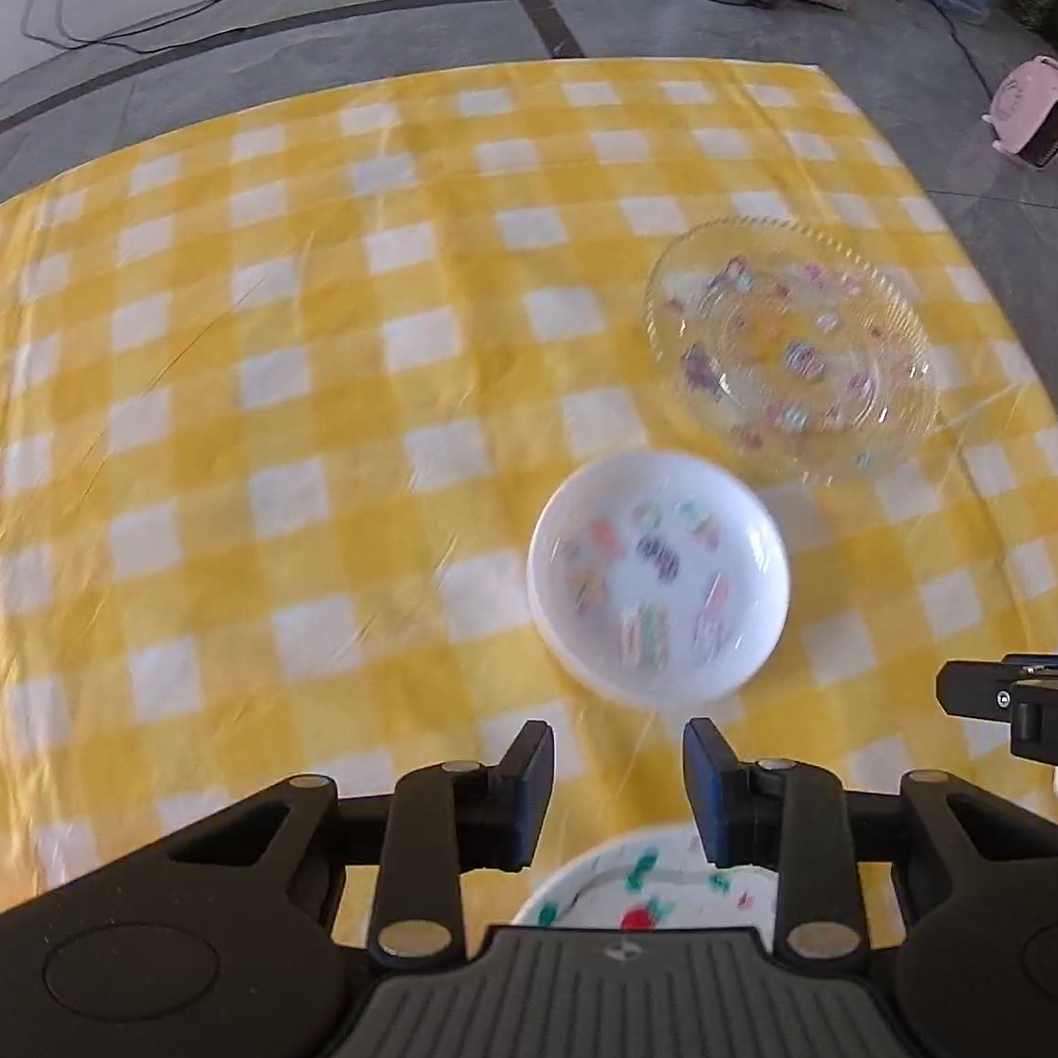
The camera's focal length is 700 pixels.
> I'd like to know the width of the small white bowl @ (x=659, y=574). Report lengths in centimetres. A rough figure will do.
10 cm.
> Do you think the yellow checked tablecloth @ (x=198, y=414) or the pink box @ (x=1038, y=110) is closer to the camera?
The yellow checked tablecloth.
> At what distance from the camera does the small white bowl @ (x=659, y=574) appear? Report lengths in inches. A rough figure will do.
11 in.
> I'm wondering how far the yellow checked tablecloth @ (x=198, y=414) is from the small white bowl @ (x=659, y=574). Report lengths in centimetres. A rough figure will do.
21 cm.
